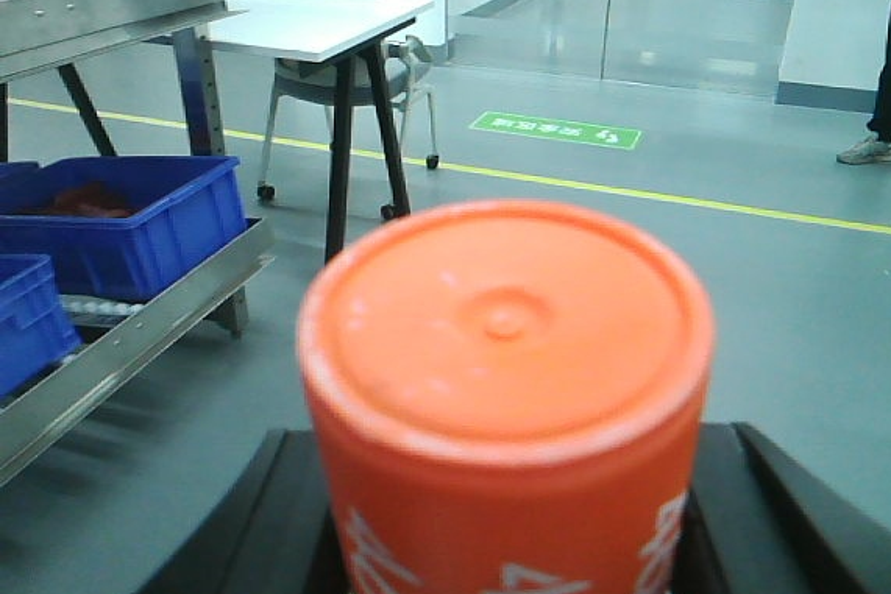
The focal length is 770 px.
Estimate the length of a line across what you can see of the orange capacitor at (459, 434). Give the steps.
Real size ~ 3.9 cm
Edges: (317, 434), (698, 434)
Size in pixels = 698 - 317 = 381 px
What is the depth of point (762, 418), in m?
1.719
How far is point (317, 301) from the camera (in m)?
0.086
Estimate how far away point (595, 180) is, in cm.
292.1
